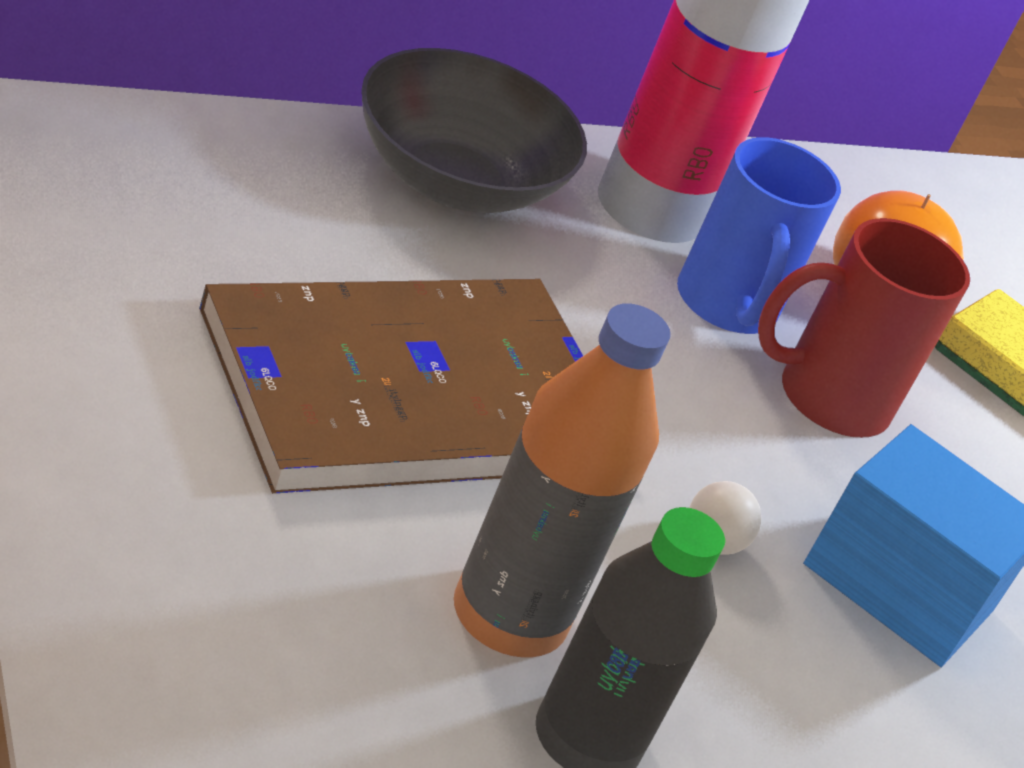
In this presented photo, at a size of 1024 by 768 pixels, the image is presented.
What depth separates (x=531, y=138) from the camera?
4.392ft

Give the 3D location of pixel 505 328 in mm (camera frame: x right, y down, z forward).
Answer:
(-4, -32, 1184)

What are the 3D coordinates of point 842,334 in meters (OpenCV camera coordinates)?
(0.193, -0.029, 1.201)

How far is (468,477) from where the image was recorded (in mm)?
1108

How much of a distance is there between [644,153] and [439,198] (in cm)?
13.9

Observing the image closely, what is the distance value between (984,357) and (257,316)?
18.83 inches

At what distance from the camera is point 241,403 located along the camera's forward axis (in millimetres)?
1096

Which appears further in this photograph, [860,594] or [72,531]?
[860,594]

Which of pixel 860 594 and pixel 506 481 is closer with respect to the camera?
pixel 506 481

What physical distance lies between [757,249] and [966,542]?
0.816 feet

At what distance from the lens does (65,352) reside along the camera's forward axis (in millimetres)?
1087

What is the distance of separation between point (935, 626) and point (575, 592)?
221mm

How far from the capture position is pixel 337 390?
1.100m

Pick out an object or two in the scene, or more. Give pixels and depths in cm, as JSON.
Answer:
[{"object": "ball", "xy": [731, 513], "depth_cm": 109.7}, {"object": "mug", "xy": [757, 231], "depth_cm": 123.4}]

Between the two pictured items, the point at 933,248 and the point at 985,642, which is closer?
the point at 985,642

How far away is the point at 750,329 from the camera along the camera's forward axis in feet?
4.206

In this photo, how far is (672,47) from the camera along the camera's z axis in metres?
1.259

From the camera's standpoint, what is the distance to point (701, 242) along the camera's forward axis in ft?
4.169
